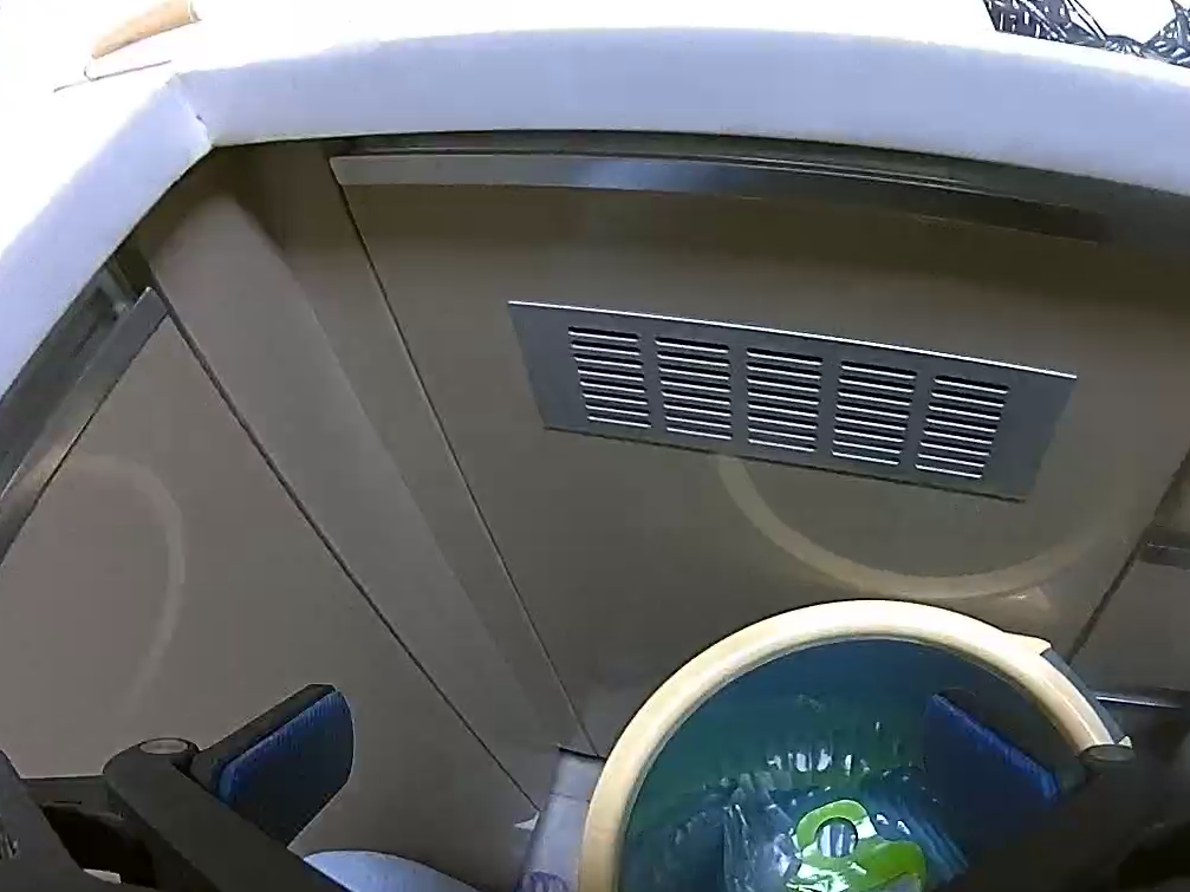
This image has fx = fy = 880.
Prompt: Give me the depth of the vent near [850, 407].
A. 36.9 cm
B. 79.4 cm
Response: A.

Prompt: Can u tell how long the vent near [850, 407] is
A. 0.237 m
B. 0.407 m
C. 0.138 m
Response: A.

